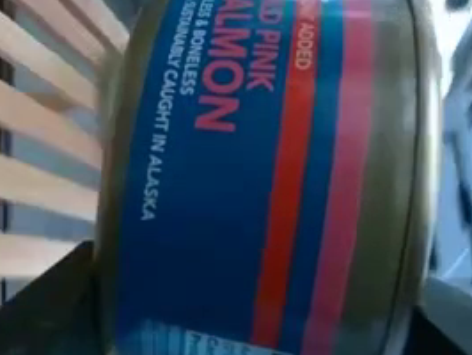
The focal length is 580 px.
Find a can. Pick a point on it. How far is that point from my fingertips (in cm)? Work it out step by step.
Where the fingertips would meet: pixel (208, 268), depth ≈ 10.9 cm
Can: pixel (274, 102), depth ≈ 8.1 cm
Ahead = object depth − fingertip depth = 8.1 − 10.9 = -2.8 cm
Right of the fingertips ≈ 0.7 cm
Down from the fingertips ≈ -2.8 cm
Straight-line distance = √(ahead² + right² + down²) = √((-2.8)² + 0.7² + (-2.8)²) = 4.0 cm
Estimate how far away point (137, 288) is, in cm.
8.5
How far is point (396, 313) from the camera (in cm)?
7.6
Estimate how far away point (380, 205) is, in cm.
7.7
